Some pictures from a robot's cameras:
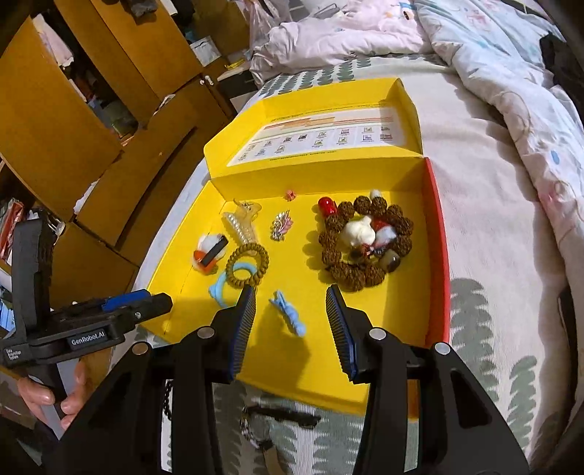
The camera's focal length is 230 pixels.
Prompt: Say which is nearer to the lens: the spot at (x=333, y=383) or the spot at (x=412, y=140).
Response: the spot at (x=333, y=383)

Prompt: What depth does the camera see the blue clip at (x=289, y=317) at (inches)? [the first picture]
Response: 7.9 inches

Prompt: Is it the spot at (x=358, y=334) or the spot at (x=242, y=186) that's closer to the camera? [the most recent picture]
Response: the spot at (x=358, y=334)

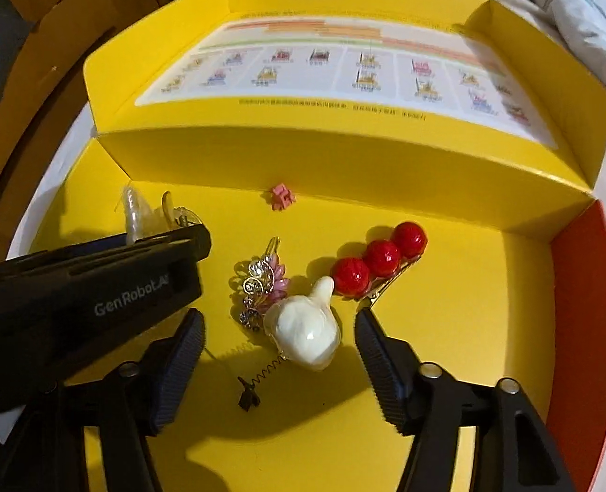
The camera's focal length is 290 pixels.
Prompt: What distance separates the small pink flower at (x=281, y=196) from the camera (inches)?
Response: 6.3 inches

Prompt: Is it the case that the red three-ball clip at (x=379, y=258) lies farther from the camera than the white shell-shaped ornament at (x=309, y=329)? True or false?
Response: true

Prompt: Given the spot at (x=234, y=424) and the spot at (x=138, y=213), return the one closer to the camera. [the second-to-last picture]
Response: the spot at (x=234, y=424)

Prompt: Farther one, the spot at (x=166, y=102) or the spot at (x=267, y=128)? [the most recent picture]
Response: the spot at (x=166, y=102)

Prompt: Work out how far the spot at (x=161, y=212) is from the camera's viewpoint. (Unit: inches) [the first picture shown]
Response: 38.7 inches

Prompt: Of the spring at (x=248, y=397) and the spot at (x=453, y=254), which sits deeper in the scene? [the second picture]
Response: the spot at (x=453, y=254)

